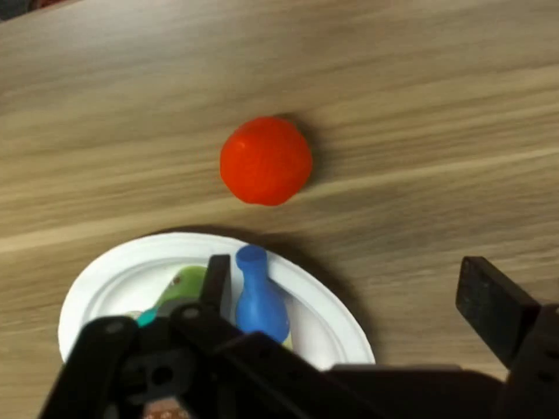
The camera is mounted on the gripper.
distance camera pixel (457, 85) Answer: 21.1 cm.
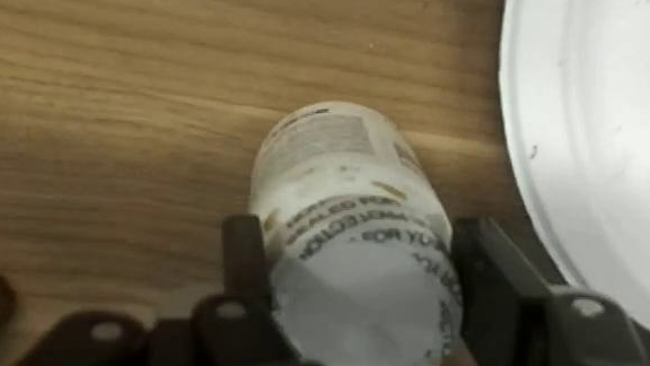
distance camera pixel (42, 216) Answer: 26.2 cm.
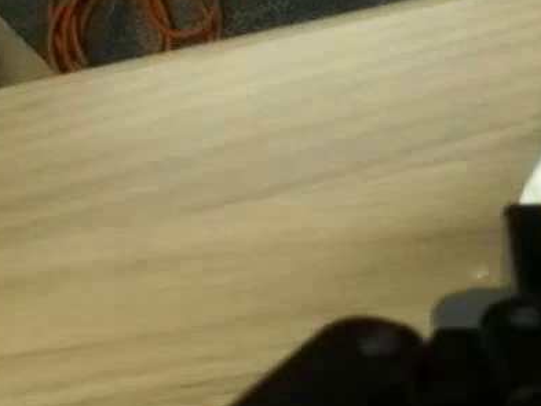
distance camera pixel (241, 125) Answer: 28.1 cm.
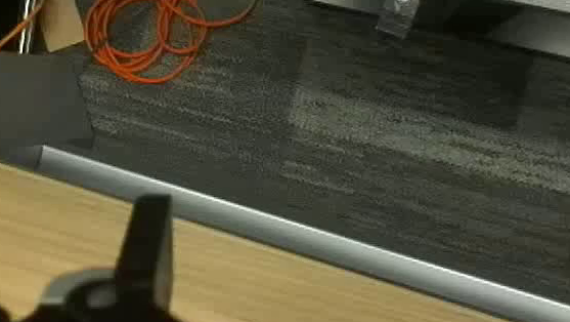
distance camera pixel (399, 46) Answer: 148.1 cm.
